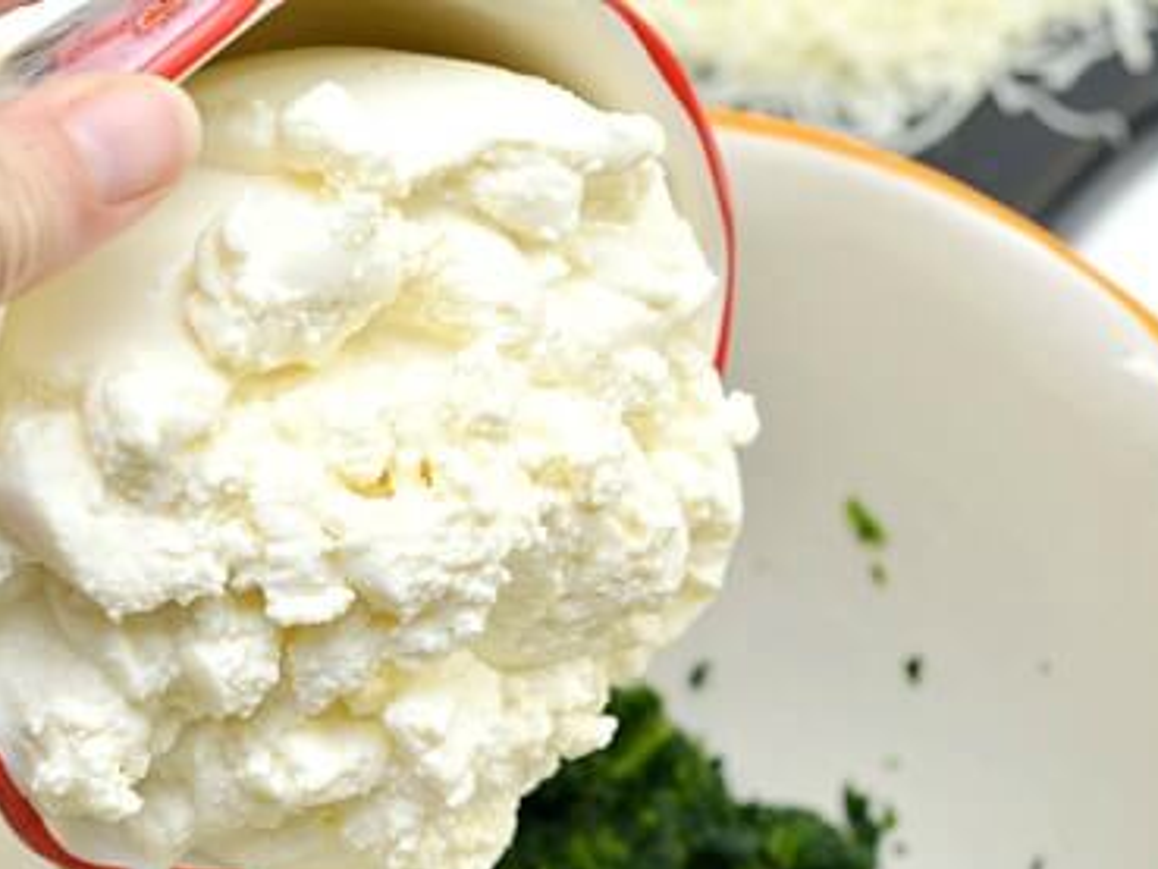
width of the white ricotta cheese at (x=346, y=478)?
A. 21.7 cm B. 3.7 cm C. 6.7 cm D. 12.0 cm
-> D
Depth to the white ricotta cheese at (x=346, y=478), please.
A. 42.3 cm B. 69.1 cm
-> A
